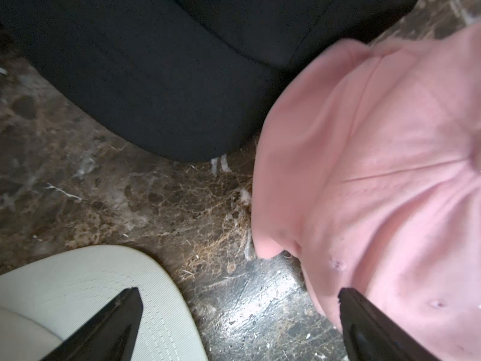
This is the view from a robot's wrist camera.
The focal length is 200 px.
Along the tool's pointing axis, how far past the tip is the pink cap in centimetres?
1.1 cm
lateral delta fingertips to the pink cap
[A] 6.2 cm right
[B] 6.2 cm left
[A]
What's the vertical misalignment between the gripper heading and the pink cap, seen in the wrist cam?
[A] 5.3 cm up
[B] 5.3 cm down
[A]
